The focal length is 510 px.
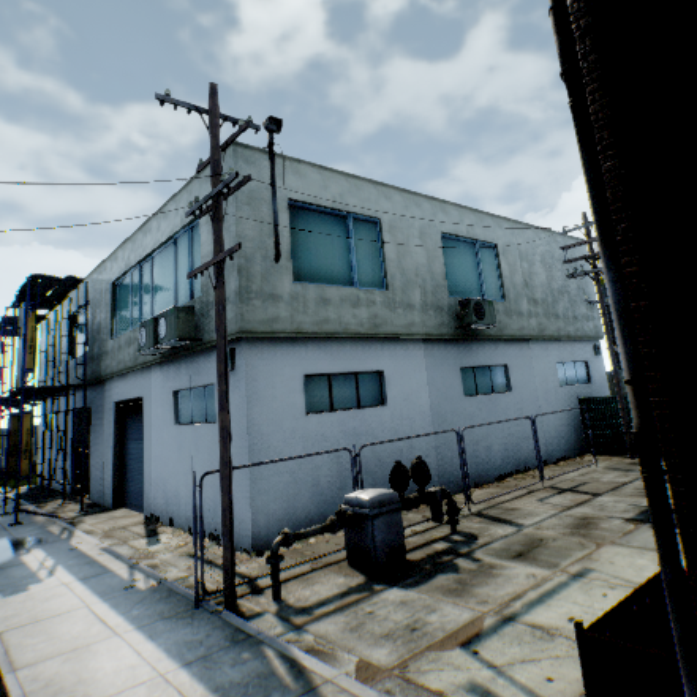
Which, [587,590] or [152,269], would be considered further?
[152,269]

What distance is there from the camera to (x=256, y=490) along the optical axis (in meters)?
12.2

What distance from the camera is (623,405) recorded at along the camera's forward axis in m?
19.9

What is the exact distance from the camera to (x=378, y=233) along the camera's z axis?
51.8ft

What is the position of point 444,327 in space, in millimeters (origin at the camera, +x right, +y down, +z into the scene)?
(3250, -755, 17005)

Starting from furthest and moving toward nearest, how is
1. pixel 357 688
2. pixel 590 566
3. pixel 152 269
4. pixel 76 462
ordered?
pixel 76 462 → pixel 152 269 → pixel 590 566 → pixel 357 688

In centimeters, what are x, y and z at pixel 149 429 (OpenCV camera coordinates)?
(-656, 256, 1727)

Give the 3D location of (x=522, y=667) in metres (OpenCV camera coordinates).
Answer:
(2.03, 3.67, 6.35)

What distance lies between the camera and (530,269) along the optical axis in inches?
833

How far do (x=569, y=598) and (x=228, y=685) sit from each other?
5001 millimetres

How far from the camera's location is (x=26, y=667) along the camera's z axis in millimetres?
7724

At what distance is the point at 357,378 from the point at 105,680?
899 cm

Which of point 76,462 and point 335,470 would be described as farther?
point 76,462

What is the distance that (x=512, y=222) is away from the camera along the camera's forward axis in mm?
20852

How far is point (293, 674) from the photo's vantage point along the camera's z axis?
6.77 meters

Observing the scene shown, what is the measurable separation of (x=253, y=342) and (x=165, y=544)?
586 centimetres

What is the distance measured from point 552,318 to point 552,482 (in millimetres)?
7753

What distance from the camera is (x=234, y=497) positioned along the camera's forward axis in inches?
497

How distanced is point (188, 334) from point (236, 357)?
6.10ft

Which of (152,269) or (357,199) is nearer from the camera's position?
(357,199)

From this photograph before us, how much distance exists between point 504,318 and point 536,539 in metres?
9.97

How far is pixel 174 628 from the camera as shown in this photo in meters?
8.53

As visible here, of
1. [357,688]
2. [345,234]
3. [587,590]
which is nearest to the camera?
[357,688]
